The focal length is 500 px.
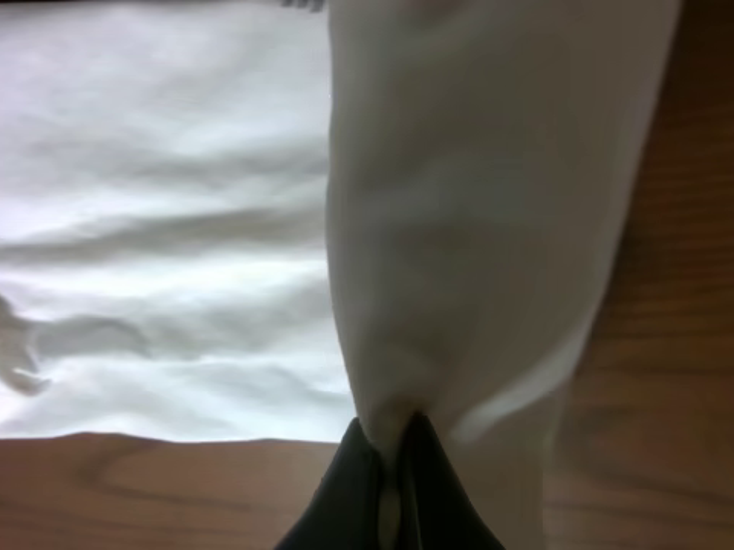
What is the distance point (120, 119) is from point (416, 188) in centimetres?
10.6

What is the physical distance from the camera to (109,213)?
18.7cm

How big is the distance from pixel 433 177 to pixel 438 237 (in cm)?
1.9

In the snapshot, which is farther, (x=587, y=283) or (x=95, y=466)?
(x=95, y=466)

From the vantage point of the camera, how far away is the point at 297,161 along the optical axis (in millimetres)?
168

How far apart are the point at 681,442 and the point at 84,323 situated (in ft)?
0.804

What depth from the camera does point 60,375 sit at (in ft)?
0.725

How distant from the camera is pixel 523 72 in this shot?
0.475 ft

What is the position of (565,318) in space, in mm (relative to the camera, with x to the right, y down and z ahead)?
(71, 16, 174)

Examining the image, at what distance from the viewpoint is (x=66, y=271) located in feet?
0.652

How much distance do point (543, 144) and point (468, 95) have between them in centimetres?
2.8

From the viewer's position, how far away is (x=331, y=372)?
203mm

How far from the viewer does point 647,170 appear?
0.507 feet

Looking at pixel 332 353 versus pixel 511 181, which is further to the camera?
pixel 332 353

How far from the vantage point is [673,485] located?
0.198 metres

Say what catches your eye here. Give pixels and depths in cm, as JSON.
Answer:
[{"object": "cloth", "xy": [488, 214], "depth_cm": 15.9}]

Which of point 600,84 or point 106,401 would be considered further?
point 106,401

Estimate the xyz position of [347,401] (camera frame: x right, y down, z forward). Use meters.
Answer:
(-0.008, 0.053, 0.208)
